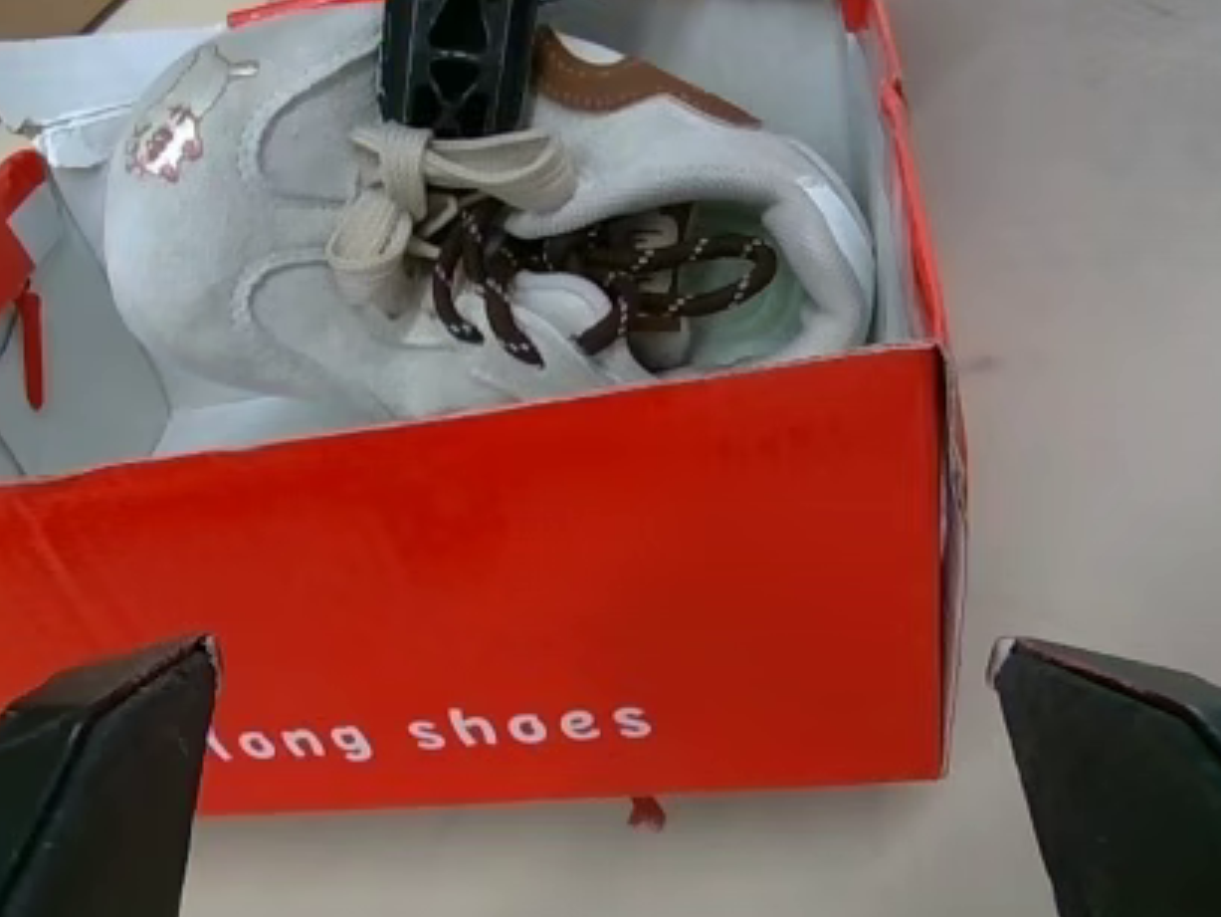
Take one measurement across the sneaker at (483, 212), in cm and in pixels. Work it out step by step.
Actual size ≈ 13.8 cm
Edge pixels: (105, 212), (861, 212)
Apparent size = 861 - 105 = 756 px
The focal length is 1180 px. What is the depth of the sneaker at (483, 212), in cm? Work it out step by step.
Depth = focal length × actual size / apparent size = 1180 × 13.8 / 756 = 21.5 cm
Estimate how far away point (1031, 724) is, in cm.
9.9
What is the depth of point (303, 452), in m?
0.144
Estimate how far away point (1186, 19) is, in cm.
29.2
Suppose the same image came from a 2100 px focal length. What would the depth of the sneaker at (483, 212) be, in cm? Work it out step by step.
Depth = focal length × actual size / apparent size = 2100 × 13.8 / 756 = 38.3 cm
